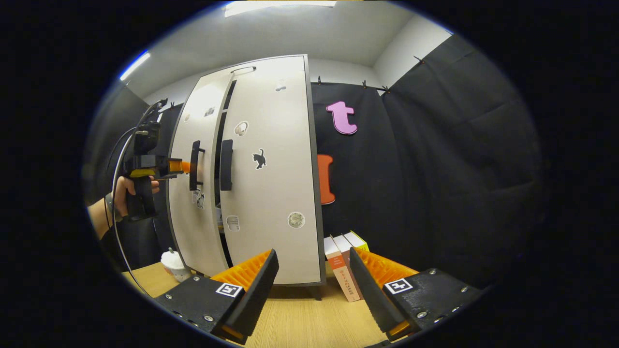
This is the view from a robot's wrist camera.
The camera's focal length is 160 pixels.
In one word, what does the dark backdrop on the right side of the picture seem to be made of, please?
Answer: Fabric
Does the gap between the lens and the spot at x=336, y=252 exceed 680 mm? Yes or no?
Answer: No
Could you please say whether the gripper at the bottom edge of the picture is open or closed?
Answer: Open
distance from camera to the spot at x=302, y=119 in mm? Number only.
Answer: 417
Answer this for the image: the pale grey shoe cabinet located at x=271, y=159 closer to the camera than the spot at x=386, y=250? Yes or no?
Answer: Yes
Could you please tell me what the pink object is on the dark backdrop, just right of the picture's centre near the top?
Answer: A letter t
